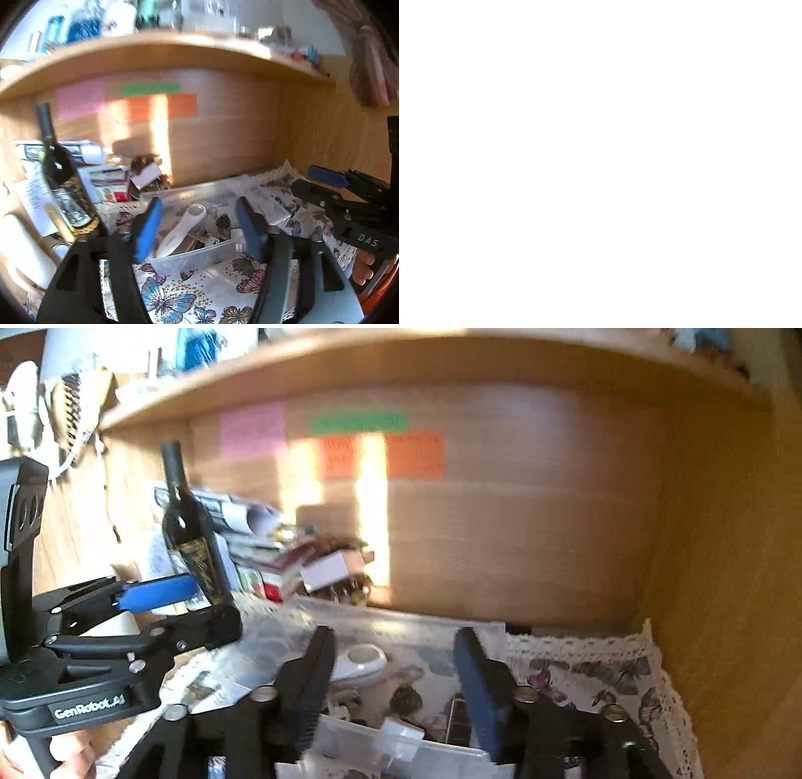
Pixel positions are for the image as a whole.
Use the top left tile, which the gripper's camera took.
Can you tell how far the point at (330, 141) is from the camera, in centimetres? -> 30.3 centimetres or so.
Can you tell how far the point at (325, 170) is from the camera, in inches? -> Somewhere near 5.4 inches.
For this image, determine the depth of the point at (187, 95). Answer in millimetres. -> Roughly 362 millimetres from the viewpoint.
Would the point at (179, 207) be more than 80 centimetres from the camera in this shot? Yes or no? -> No
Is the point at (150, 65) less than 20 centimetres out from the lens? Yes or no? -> No
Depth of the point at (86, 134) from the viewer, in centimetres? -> Its depth is about 30.7 centimetres.
